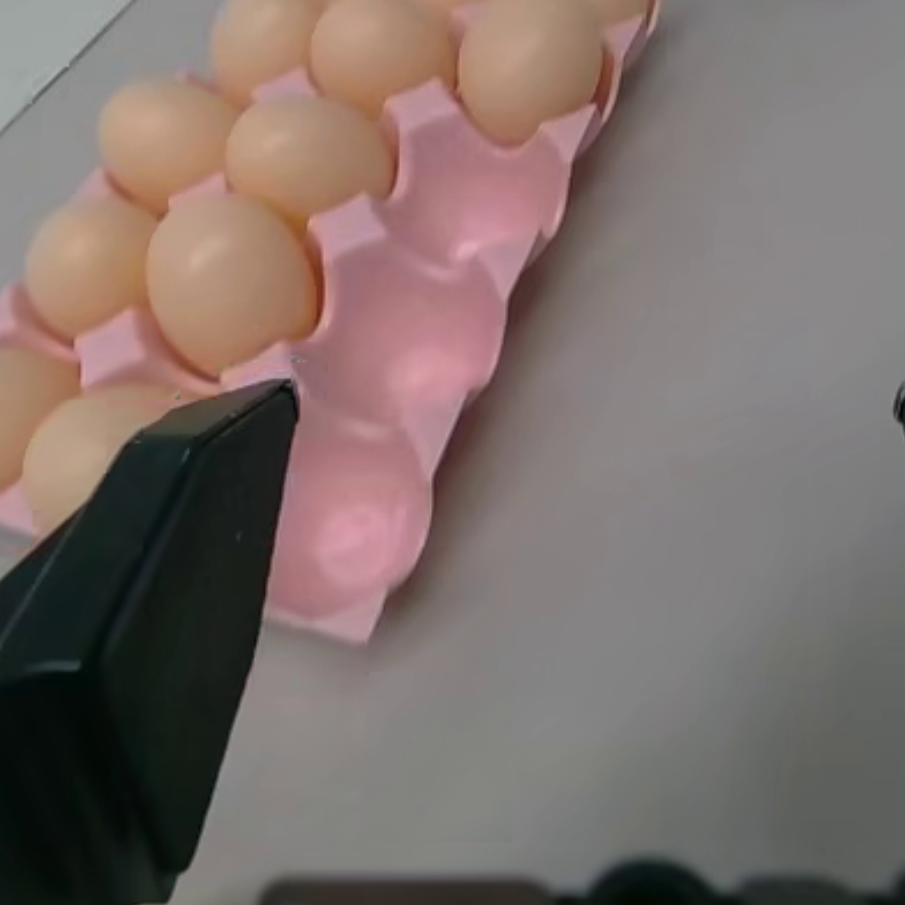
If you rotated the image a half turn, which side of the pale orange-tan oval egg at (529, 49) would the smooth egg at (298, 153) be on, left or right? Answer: Right.
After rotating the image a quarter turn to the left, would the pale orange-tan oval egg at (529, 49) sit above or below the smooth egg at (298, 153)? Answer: Above.
